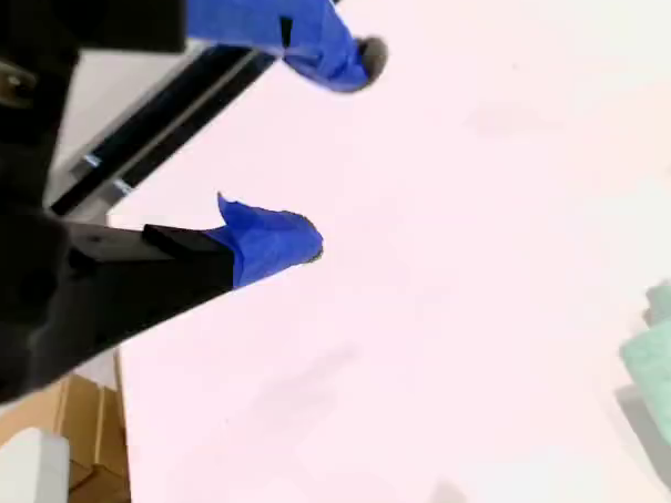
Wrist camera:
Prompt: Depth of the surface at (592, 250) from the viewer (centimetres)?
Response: It's roughly 21.6 centimetres from the lens.

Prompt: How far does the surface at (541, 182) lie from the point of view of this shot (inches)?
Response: Around 9.9 inches.

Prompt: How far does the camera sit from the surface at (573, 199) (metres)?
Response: 0.235 metres.

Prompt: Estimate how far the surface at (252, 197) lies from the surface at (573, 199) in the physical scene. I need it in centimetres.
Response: 28.9 centimetres

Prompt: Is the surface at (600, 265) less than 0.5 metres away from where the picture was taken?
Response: Yes.

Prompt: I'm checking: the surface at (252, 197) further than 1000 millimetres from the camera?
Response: No.

